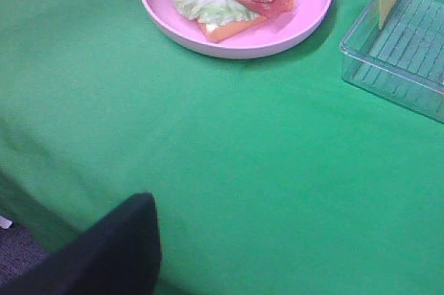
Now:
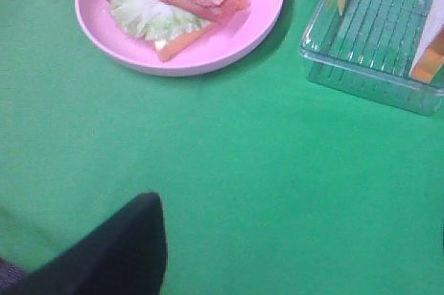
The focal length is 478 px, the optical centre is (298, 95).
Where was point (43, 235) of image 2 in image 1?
[77, 176]
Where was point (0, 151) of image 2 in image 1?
[50, 98]
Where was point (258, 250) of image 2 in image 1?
[278, 220]
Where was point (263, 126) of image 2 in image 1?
[295, 113]
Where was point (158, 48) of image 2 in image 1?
[209, 30]
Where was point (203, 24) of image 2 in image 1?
[252, 16]
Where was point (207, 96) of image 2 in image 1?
[247, 79]
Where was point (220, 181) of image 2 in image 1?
[249, 154]
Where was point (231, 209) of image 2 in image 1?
[257, 180]
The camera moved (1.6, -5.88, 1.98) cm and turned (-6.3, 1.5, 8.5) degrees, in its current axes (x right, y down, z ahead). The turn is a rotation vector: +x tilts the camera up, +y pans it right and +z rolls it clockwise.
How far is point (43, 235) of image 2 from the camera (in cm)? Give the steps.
Match in image 1: (77, 176)
Lens distortion: small
With the camera's turn undone = (77, 176) rotated by (6.3, -1.5, -8.5) degrees = (76, 156)
Disparity in y = 156 - 235 = -79 px
Pixels from centre = 156 - 95 = 61 px
Depth = (focal length * move down - pixels from centre * move ahead) / disparity = (478 * (-5.88) - 61 * 1.98) / (-79) = (-2810.64 - 120.78) / (-79) = -2931.42 / (-79) = 37.1 cm
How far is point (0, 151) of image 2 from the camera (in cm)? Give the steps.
Match in image 1: (50, 98)
Lens distortion: small
With the camera's turn undone = (50, 98) rotated by (6.3, -1.5, -8.5) degrees = (33, 83)
Disparity in y = 83 - 151 = -68 px
Pixels from centre = 83 - 95 = -12 px
Depth = (focal length * move down - pixels from centre * move ahead) / disparity = (478 * (-5.88) - (-12) * 1.98) / (-68) = (-2810.64 - (-23.76)) / (-68) = -2786.88 / (-68) = 41.0 cm
